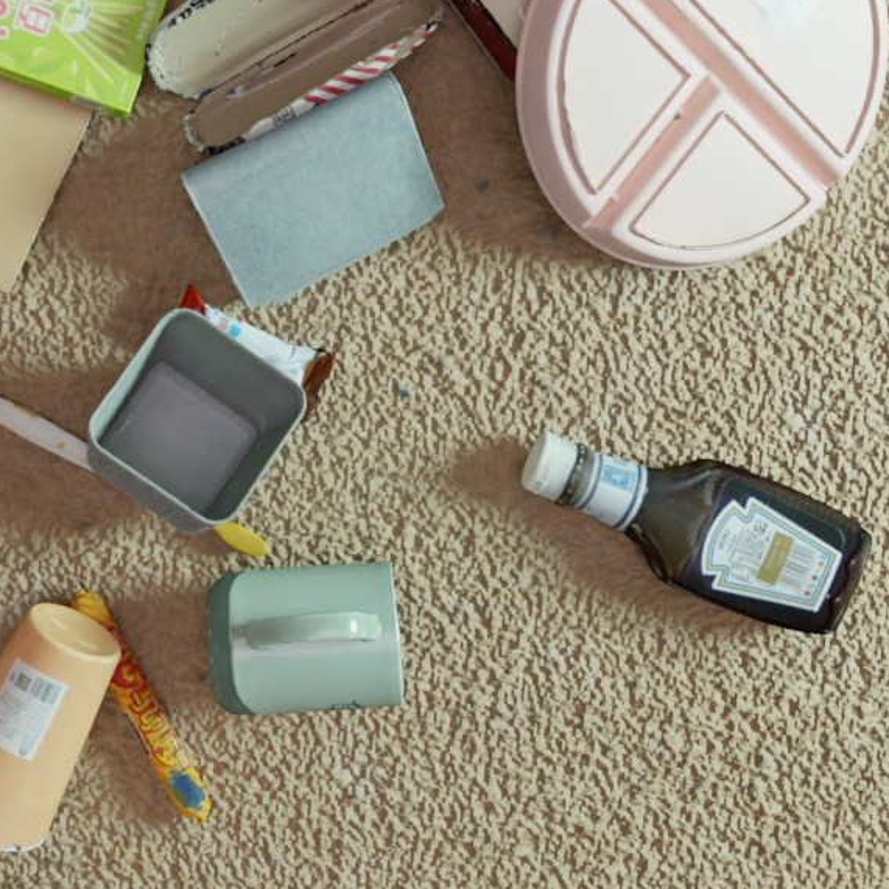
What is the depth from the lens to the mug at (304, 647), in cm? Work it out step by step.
Edges: (206, 638), (400, 638)
Physical span across the line of sight: about 10.9 cm
Span in the image = 400 - 206 = 194 px
Focal length: about 1430 px
Distance from the camera = focal length * physical span / span in the image = 1430 * 10.9 / 194 = 80.3 cm
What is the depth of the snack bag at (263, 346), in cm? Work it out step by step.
Edges: (186, 287), (318, 399)
Physical span across the line of sight: about 10.1 cm
Span in the image = sqrt((318 - 186)^2 + (399 - 287)^2) = 173 px
Distance from the camera = focal length * physical span / span in the image = 1430 * 10.1 / 173 = 83.5 cm
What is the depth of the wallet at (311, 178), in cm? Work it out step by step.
Edges: (213, 245), (421, 141)
Physical span across the line of sight: about 13.2 cm
Span in the image = sqrt((421 - 213)^2 + (245 - 141)^2) = 233 px
Distance from the camera = focal length * physical span / span in the image = 1430 * 13.2 / 233 = 81.0 cm
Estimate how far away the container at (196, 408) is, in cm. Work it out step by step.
Edges: (245, 346), (138, 502)
Physical span across the line of sight: about 10.4 cm
Span in the image = sqrt((245 - 138)^2 + (502 - 346)^2) = 189 px
Distance from the camera = focal length * physical span / span in the image = 1430 * 10.4 / 189 = 78.7 cm
